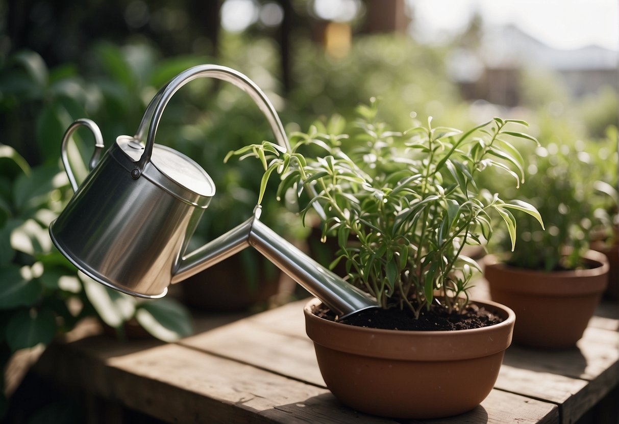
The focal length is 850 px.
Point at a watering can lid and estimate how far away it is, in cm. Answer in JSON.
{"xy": [172, 166], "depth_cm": 89.8}
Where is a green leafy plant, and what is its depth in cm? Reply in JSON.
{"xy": [402, 201], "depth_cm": 94.1}
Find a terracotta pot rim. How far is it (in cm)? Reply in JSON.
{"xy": [420, 337], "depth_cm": 86.8}
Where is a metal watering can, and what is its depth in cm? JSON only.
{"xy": [168, 211], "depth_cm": 87.0}
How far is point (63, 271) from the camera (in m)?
1.198
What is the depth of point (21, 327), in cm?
115.6
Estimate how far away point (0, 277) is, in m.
1.155
